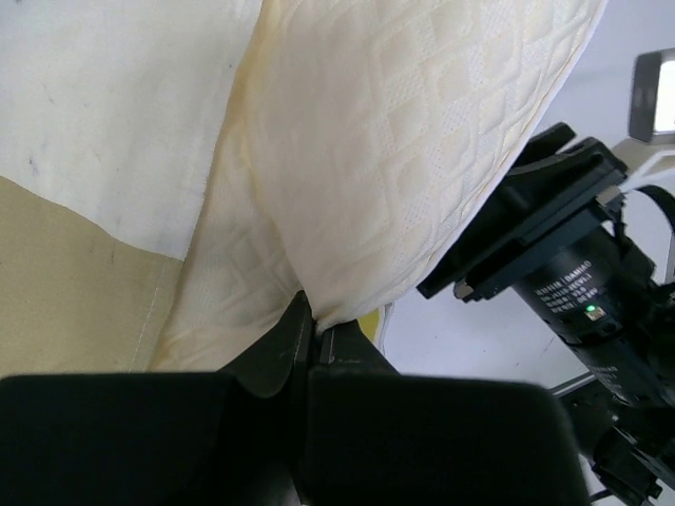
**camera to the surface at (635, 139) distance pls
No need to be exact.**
21 cm

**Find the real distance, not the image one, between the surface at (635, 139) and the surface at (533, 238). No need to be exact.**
9 cm

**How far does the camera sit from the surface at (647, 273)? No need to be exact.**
22 cm

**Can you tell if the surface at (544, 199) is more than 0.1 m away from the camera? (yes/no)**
yes

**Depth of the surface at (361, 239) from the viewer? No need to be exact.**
13 cm

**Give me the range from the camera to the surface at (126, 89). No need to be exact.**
28 cm

